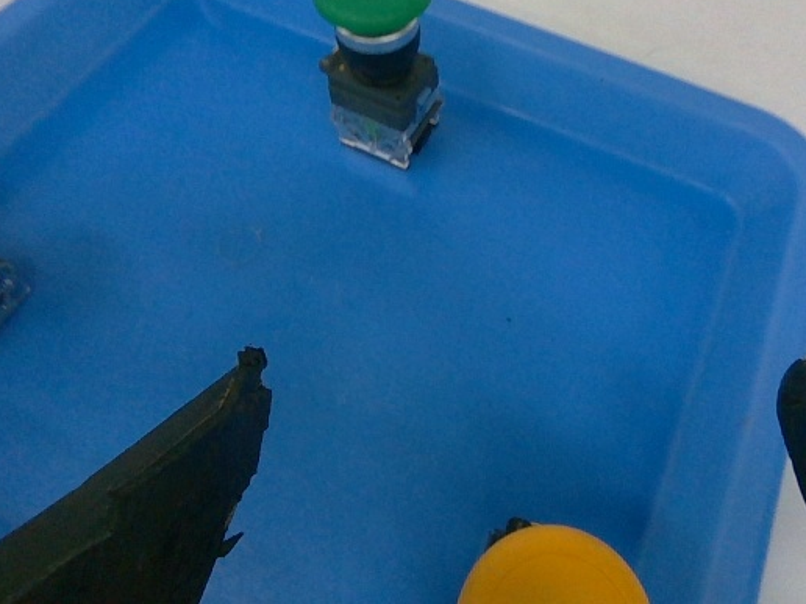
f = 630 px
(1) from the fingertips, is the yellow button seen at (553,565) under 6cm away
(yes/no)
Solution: Yes.
